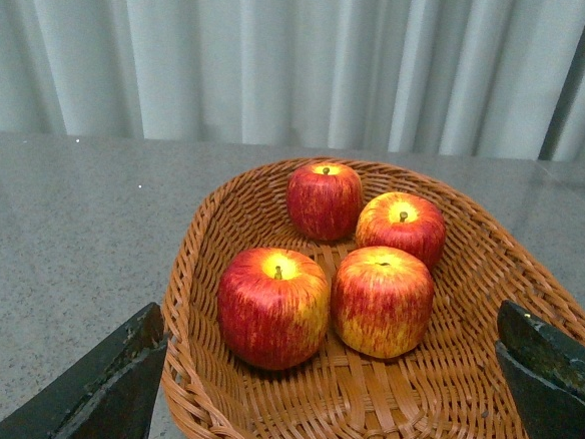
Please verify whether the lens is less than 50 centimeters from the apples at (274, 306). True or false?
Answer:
true
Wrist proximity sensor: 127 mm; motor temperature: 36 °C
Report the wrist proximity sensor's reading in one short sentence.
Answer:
The wrist proximity sensor reads 127 mm.
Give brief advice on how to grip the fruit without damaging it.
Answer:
Grip gently to avoid bruising.
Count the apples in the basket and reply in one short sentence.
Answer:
There are four apples in the basket.
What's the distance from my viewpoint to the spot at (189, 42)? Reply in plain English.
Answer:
The camera is 61.0 centimeters from the spot at (189, 42).
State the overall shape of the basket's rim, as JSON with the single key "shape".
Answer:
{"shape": "oval"}
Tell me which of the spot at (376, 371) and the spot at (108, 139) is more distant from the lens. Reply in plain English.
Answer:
The spot at (108, 139) is more distant.
